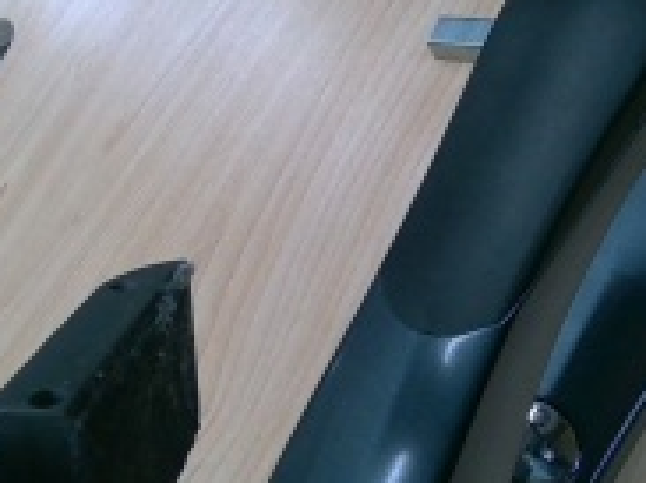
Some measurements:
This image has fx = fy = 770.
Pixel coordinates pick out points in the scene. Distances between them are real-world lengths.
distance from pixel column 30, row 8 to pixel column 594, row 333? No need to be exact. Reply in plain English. The 3D distance between pixel column 30, row 8 and pixel column 594, row 333 comes to 39 centimeters.
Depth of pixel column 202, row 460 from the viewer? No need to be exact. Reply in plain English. Measured from the camera, pixel column 202, row 460 is 26 centimeters away.
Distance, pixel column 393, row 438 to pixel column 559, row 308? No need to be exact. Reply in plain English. The 3D distance between pixel column 393, row 438 and pixel column 559, row 308 comes to 4 centimeters.
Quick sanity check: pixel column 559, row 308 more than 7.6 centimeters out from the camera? yes
